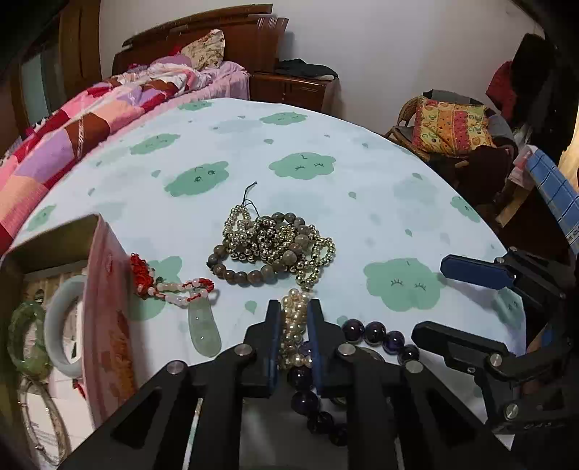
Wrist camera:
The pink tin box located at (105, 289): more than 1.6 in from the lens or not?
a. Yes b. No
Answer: a
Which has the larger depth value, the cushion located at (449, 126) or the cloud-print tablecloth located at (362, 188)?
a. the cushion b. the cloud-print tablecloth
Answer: a
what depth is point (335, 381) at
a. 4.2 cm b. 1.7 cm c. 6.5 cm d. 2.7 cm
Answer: c
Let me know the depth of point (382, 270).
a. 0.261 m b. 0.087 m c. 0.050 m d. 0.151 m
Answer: d
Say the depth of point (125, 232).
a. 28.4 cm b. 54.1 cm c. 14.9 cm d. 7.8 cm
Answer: c
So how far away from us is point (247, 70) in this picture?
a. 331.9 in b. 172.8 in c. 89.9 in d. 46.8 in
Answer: d
